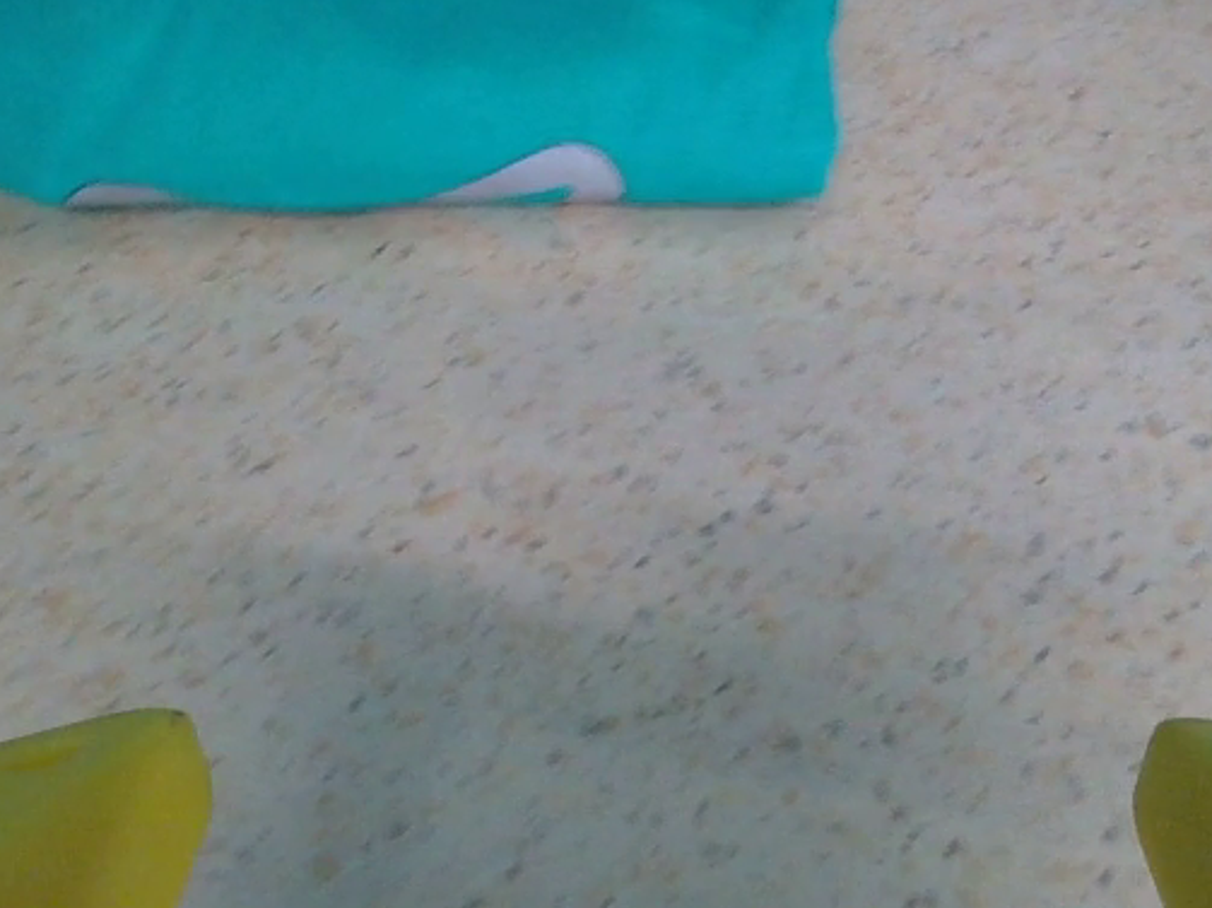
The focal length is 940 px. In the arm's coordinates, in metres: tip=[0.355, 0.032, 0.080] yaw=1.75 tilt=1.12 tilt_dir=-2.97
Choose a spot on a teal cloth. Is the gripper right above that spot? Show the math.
Teal cloth: at (186, 25)
Spot straight below the gripper: (662, 898)
Error right in the picture ~ -0.110 m
Error up in the picture ~ 0.169 m
Picture right, in the arm's axes = (cos(yaw), sin(yaw)) = (cos(1.75), sin(1.75)) = (-0.178, 0.984)
Picture up, in the arm's axes = (-sin(yaw), cos(yaw)) = (-0.984, -0.178)
Move = error right * picture right + error up * picture up = -0.110 * (-0.178, 0.984) + 0.169 * (-0.984, -0.178) = (-0.147, -0.138) m
New position = tip + move = (0.355, 0.032) + (-0.147, -0.138) = (0.208, -0.106) m
Distance to move = sqrt((-0.147)**2 + (-0.138)**2) = 0.202 m
Lined up (within 0.02 m)? 0.202 >= 0.02, so no
